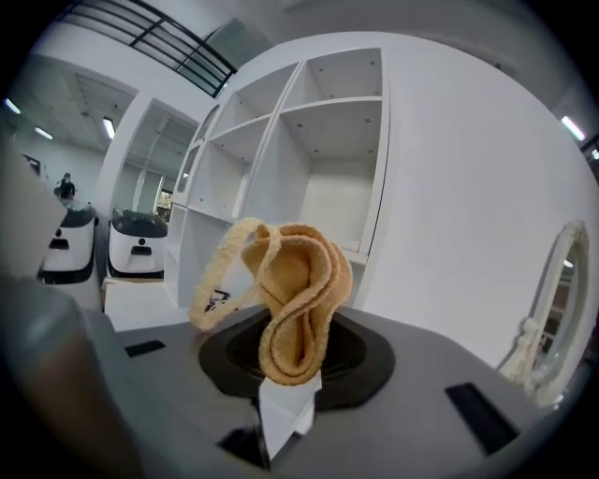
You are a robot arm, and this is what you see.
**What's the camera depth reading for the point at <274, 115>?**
0.313 m

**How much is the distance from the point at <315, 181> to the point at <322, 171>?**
0.046 m

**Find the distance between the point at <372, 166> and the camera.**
0.404 m

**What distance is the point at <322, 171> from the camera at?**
0.496 m

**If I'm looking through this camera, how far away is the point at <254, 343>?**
0.068 m

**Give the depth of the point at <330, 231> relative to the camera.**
0.465 m

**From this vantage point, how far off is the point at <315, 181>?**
0.506 m

